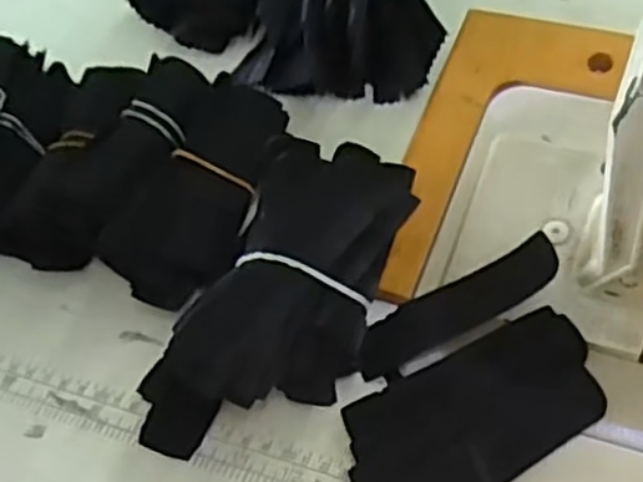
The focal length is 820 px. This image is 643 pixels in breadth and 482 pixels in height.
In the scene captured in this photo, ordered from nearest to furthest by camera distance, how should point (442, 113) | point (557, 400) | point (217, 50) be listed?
point (557, 400)
point (442, 113)
point (217, 50)

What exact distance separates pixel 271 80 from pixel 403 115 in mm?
85

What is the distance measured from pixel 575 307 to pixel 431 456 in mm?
94

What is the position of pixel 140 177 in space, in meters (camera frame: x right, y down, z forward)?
(-0.087, -0.030, 0.433)

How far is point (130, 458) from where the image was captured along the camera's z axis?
1.285 ft

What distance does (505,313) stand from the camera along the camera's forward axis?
14.55 inches

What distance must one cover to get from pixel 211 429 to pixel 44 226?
0.15m

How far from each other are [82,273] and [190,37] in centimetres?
17.5

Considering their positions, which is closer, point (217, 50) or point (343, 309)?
point (343, 309)

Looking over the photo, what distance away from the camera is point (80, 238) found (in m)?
0.46

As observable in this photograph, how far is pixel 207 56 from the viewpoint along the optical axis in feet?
1.82

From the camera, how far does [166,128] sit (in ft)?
1.52

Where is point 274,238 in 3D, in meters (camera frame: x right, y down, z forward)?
(-0.019, 0.000, 0.365)

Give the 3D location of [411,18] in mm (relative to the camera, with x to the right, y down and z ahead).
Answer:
(54, -128, 485)

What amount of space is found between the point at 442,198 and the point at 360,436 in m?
0.14

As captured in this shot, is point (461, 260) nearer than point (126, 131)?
Yes

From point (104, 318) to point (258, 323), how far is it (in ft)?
0.40

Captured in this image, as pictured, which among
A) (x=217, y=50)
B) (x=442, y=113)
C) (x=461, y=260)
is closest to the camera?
(x=461, y=260)

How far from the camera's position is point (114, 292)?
0.46 m

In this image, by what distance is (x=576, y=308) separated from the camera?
0.36 meters

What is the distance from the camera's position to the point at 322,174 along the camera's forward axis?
38.2 cm

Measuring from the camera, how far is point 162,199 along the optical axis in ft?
1.41

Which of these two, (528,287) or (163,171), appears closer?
(528,287)
